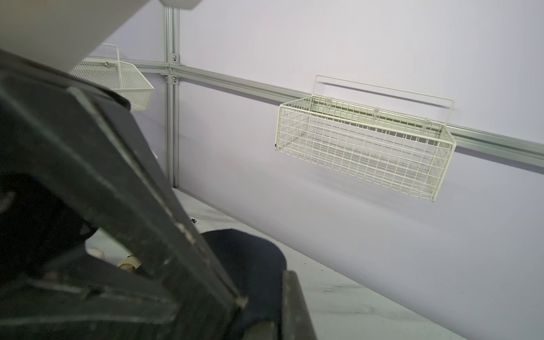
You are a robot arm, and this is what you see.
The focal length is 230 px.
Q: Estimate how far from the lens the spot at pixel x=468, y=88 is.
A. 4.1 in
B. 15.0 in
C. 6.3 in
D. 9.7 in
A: B.
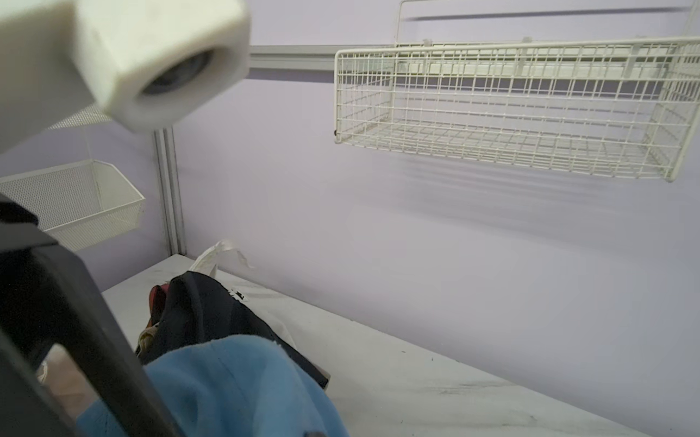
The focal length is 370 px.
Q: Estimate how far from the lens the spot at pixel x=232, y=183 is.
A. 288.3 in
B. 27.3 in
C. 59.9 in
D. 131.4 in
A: B.
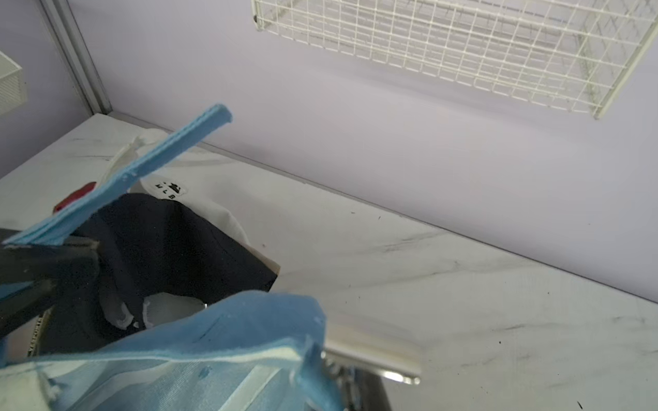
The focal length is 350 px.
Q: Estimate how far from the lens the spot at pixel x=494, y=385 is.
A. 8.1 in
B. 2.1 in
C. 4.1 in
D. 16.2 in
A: D.
